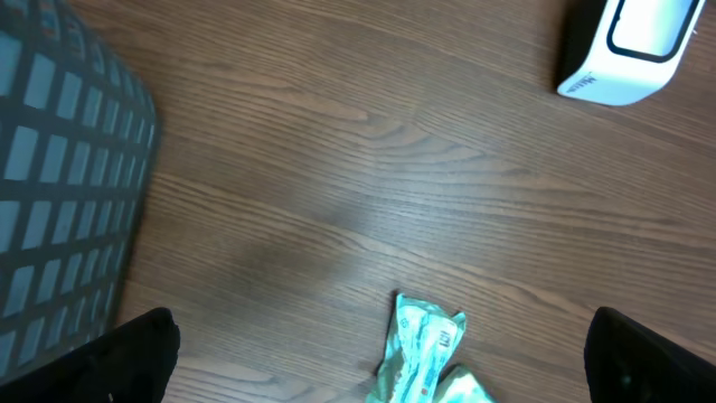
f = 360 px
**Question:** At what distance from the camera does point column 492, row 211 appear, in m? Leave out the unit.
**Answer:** 0.389

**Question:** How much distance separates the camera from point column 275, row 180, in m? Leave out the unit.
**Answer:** 0.368

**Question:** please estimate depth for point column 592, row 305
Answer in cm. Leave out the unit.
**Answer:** 39.9

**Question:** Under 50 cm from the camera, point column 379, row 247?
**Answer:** Yep

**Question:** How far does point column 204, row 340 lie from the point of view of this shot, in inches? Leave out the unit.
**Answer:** 14.1

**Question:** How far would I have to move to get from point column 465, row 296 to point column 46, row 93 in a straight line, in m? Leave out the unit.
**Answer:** 0.372

